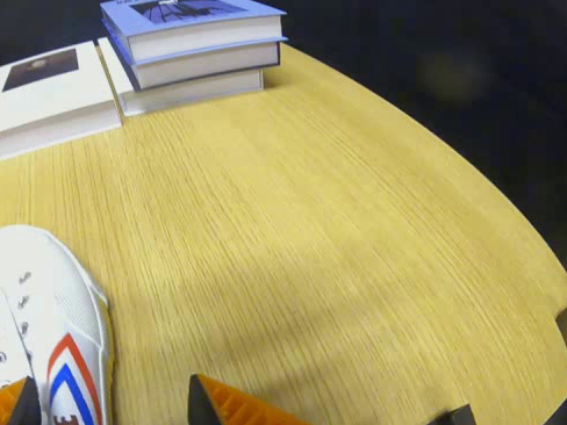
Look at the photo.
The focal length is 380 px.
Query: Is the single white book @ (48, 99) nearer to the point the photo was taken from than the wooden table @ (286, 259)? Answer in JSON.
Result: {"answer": false}
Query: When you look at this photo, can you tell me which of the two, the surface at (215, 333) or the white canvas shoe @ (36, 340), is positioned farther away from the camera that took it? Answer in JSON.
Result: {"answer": "surface at (215, 333)"}
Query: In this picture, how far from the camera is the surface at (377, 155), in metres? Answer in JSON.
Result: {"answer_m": 0.342}
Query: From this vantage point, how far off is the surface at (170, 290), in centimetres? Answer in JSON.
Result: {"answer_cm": 21.3}
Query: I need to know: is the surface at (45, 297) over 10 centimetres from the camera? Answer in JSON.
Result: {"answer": true}
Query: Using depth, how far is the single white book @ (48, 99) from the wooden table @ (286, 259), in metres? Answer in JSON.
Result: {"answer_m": 0.313}
